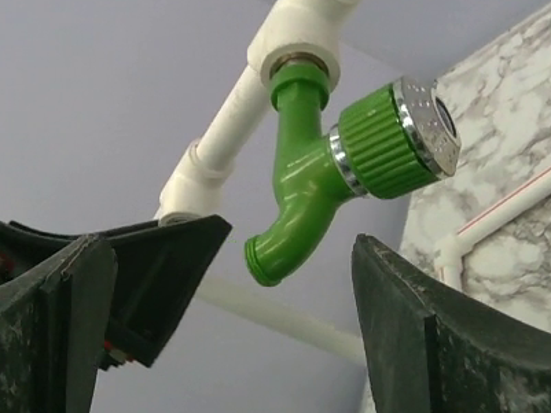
Centering the tool tip on the green faucet at (337, 170) calls for a sideways translation of 4 cm to the right.
The green faucet at (337, 170) lies at roughly 19 cm from the camera.
